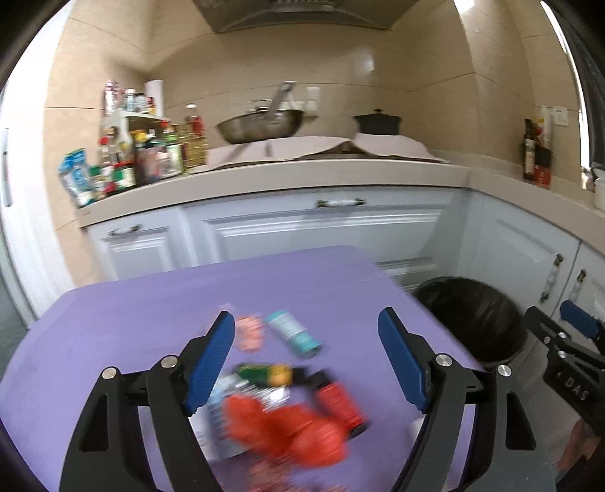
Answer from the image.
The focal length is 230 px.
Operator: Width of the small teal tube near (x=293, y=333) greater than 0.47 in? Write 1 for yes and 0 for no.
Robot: 1
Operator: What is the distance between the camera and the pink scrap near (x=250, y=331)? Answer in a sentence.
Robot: That's 10.2 in.
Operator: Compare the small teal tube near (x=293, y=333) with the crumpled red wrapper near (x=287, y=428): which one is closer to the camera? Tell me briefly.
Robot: Going with the crumpled red wrapper.
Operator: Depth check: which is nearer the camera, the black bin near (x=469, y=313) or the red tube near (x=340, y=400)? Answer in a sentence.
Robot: The red tube is closer to the camera.
